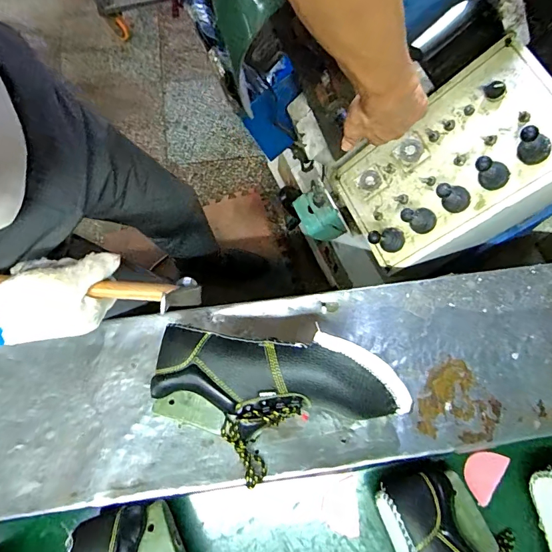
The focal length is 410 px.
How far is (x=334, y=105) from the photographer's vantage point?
0.584m

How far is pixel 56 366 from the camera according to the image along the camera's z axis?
1.799ft

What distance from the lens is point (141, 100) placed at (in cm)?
156.8

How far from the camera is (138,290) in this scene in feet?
1.426

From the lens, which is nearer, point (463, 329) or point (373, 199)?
point (463, 329)

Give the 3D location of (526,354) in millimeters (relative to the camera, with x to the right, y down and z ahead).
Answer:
(342, 107, 557)

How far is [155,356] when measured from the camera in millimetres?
547

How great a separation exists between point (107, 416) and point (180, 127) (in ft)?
4.076

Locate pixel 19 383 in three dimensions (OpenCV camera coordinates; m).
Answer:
(-0.338, 0.142, 0.539)

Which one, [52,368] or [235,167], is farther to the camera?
[235,167]

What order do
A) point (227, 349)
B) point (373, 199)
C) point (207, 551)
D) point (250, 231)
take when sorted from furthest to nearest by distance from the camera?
point (250, 231) → point (373, 199) → point (207, 551) → point (227, 349)

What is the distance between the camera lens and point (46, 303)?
398 millimetres

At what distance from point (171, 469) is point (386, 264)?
0.457 m

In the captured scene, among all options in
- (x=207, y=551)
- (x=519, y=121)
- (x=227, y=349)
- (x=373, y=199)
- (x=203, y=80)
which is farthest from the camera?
(x=203, y=80)

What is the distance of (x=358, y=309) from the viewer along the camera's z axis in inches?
22.70

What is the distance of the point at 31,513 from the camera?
0.468 metres

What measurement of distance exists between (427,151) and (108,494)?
0.663m

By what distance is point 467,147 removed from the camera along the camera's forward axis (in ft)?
2.059

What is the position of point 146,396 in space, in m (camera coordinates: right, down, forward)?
(-0.168, 0.156, 0.529)

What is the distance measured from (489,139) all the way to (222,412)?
543 mm

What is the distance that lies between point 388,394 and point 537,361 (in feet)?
0.806

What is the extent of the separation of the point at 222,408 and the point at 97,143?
398 mm

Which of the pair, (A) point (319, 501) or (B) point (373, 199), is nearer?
(A) point (319, 501)
